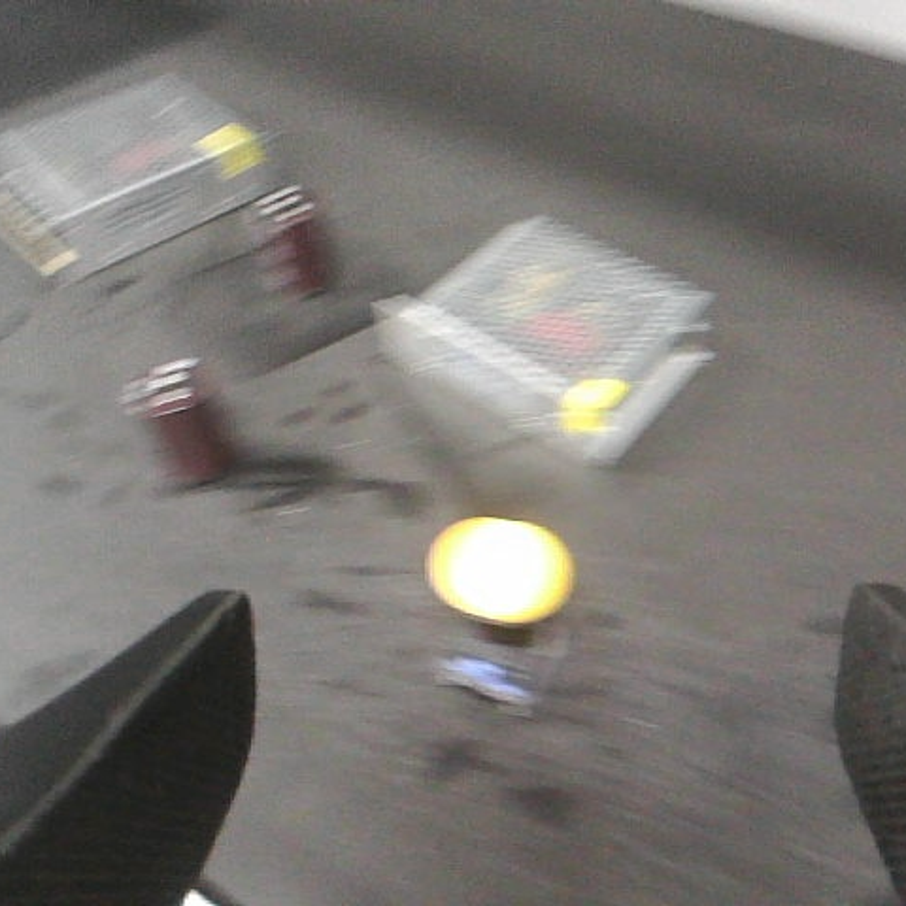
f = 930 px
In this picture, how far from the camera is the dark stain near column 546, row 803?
about 34cm

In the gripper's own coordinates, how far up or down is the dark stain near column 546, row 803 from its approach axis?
down by 18cm

